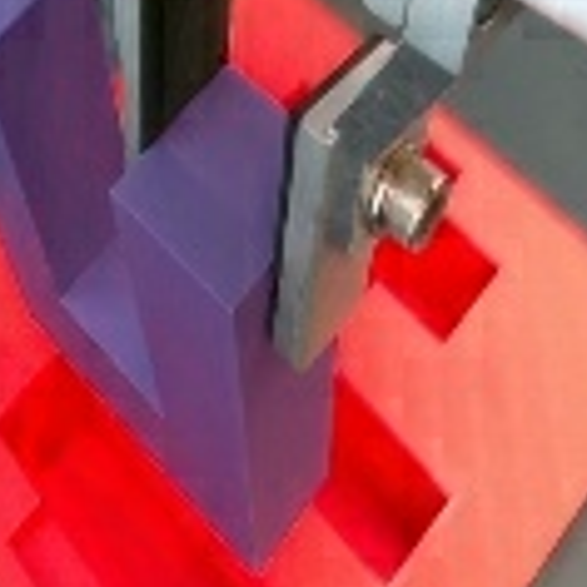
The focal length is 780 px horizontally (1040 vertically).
Out of the spot at <315, 430> and the spot at <291, 350>, closest to the camera is the spot at <291, 350>.
Out of the spot at <12, 380> and the spot at <524, 37>, closest to the camera is the spot at <12, 380>.
Out of the spot at <480, 315> and the spot at <141, 281>, closest to the camera is the spot at <141, 281>.
Along the camera's viewing axis, the spot at <430, 385> is 0.290m out.
